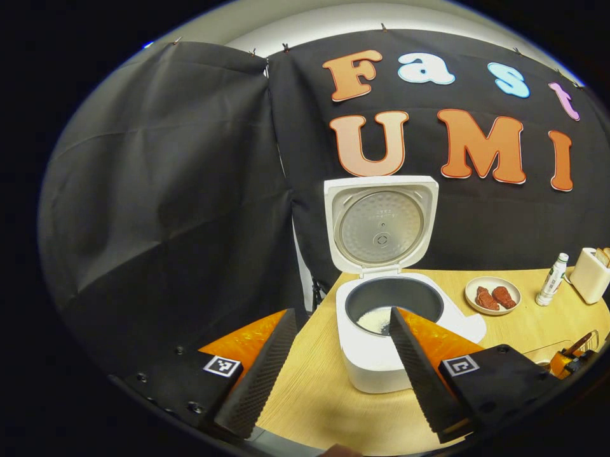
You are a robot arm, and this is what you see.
Work out how far the surface at (241,282) is from the surface at (403,228). I need it in inches. Round it.
26 in
Work out how far the surface at (301,237) is from the open-lidded rice cooker located at (372,368). I need it in inches. Round it.
36 in
Work out how far the surface at (269,280) is from the surface at (400,127). I need it in inches. Round it.
37 in
Work out how far the surface at (249,373) is from the surface at (294,118). I need it in inches. Round it.
41 in
Check: the surface at (403,228) nearer than 8 in to camera?
No
farther from camera: the open-lidded rice cooker located at (372,368) than the surface at (249,373)?
Yes
